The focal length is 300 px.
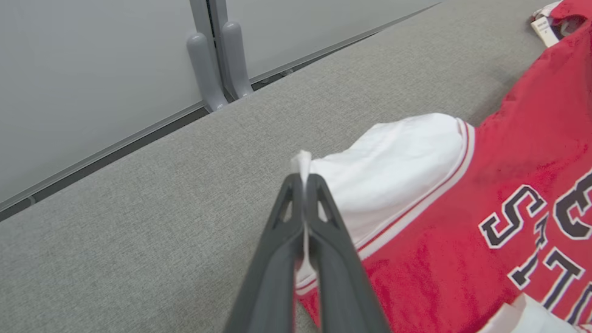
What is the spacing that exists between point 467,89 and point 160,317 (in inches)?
13.78

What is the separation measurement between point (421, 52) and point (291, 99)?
7.13 inches

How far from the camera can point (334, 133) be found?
0.885 feet

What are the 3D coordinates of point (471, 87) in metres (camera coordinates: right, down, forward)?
(0.196, -0.088, 0.318)

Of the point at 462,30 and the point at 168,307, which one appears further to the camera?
the point at 462,30

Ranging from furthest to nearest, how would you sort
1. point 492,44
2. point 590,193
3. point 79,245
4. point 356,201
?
point 492,44 → point 590,193 → point 79,245 → point 356,201

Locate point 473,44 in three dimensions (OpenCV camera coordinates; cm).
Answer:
(23.2, -16.0, 37.0)

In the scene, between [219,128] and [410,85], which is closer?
[219,128]

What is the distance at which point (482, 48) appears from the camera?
364 millimetres

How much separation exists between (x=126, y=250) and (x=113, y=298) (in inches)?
1.22

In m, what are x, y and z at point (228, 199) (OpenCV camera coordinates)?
(-0.051, 0.025, 0.230)

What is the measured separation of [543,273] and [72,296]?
0.320 meters

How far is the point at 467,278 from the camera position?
7.77 inches

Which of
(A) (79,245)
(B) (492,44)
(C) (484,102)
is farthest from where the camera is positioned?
(B) (492,44)

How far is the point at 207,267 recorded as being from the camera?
0.201m

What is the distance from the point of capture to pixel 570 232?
222mm

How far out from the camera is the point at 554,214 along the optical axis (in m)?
0.227

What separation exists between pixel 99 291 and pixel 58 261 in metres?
0.040

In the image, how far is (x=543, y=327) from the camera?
0.550 ft

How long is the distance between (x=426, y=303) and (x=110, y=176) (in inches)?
9.97

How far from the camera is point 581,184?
0.244m

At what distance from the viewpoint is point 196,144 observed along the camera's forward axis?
265 mm
